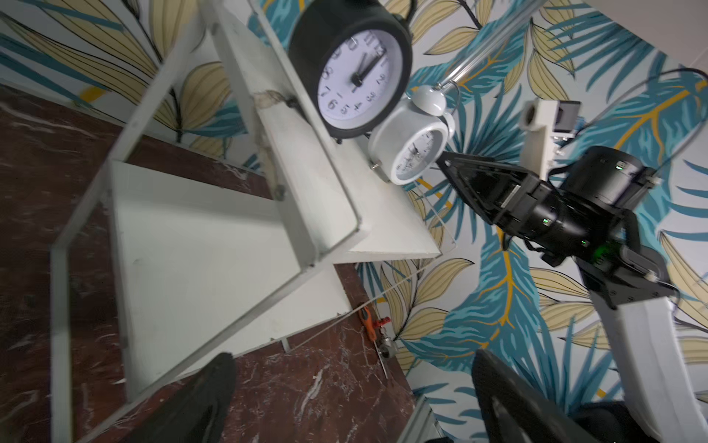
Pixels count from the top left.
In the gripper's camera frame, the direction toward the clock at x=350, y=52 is up.
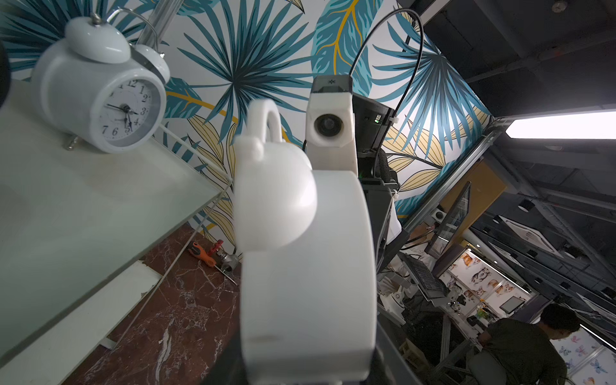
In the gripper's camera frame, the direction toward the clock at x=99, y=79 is up.
